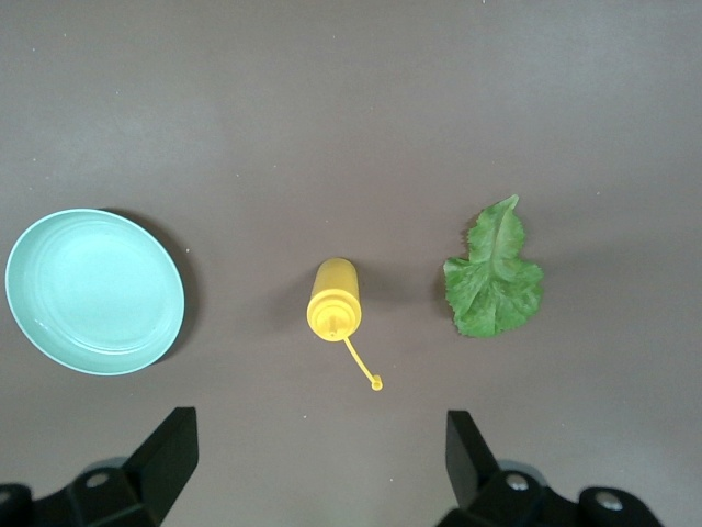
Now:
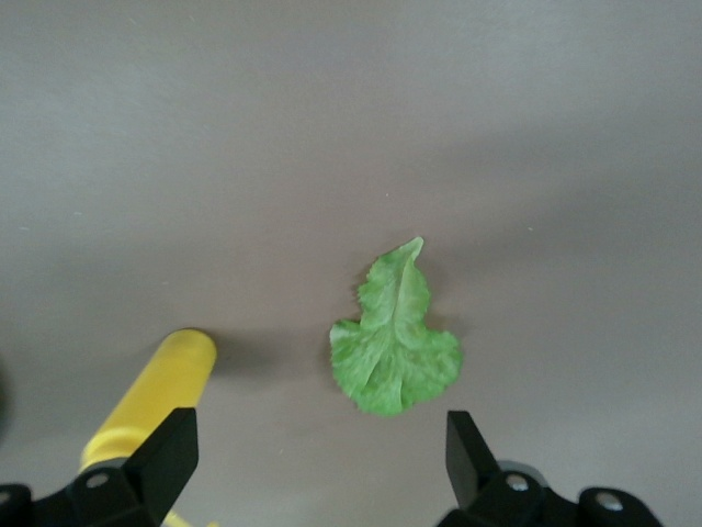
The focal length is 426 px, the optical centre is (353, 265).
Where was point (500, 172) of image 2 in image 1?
[577, 149]
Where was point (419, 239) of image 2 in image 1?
[515, 196]
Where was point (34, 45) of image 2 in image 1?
[268, 51]
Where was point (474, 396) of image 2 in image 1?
[549, 329]
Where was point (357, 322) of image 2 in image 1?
[464, 259]
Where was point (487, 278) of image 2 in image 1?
[564, 230]
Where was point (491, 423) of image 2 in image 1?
[562, 353]
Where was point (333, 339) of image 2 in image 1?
[446, 271]
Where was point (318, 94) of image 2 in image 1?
[451, 88]
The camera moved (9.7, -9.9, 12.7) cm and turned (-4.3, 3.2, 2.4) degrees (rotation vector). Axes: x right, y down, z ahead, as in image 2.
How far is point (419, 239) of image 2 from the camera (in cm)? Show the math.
Match in image 1: (515, 196)
Lens distortion: small
Without the rotation = (515, 196) rotated by (4.3, -3.2, -2.4) degrees = (487, 158)
Parallax in y = 158 - 239 = -81 px
Pixels from centre = 158 - 265 = -107 px
Depth = (focal length * move down - pixels from centre * move ahead) / parallax = (426 * (-9.9) - (-107) * 12.7) / (-81) = (-4217.4 - (-1358.9)) / (-81) = -2858.5 / (-81) = 35.3 cm
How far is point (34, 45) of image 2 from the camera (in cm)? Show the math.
Match in image 1: (268, 51)
Lens distortion: small
Without the rotation = (268, 51) rotated by (4.3, -3.2, -2.4) degrees = (229, 11)
Parallax in x = 229 - 34 = 195 px
Pixels from centre = 229 - 353 = -124 px
Depth = (focal length * move right - pixels from centre * move ahead) / parallax = (426 * 9.7 - (-124) * 12.7) / 195 = (4132.2 - (-1574.8)) / 195 = 5707 / 195 = 29.3 cm
